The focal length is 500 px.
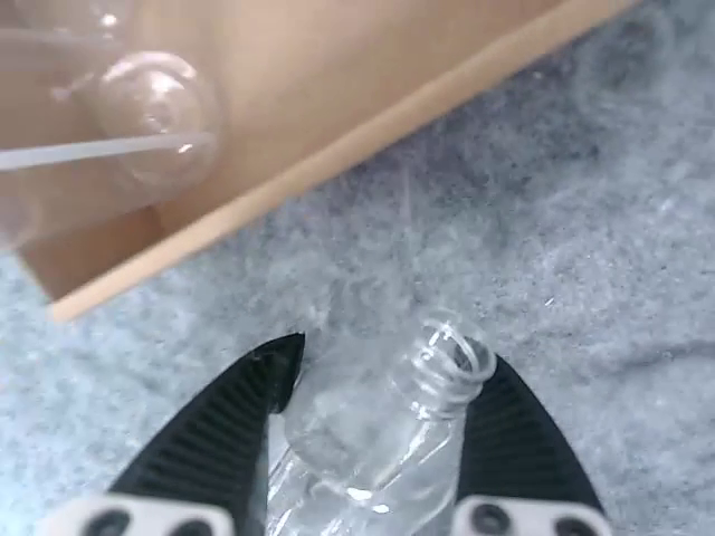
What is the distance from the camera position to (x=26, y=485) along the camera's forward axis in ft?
0.747

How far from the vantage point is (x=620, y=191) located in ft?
0.455

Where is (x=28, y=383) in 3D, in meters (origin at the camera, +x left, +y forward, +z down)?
(0.142, 0.212, 0.048)

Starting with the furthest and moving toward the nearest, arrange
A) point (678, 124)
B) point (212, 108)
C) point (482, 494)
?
point (212, 108), point (678, 124), point (482, 494)

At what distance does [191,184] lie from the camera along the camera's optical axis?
170 millimetres

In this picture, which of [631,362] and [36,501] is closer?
[631,362]

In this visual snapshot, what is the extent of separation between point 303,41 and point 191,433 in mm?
113

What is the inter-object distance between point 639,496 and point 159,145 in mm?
191

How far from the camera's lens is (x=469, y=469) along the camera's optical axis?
9.3 centimetres

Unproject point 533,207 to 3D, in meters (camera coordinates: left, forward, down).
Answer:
(-0.047, 0.144, -0.018)

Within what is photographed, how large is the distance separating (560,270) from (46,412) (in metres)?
0.212

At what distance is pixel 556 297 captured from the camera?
15.0 cm

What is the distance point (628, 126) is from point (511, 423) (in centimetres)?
8.6

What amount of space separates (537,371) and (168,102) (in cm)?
14.5

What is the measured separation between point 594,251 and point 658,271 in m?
0.018

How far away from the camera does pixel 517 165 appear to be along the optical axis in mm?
142

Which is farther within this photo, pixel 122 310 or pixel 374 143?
pixel 122 310

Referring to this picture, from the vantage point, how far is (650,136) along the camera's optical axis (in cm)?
13.4

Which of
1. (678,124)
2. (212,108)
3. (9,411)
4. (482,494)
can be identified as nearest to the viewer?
(482,494)

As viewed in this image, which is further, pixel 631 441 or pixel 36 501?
pixel 36 501

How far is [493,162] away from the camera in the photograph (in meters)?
0.143

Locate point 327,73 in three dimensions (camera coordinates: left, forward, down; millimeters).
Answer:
(12, 149, -58)

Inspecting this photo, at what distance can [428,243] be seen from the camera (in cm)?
15.4
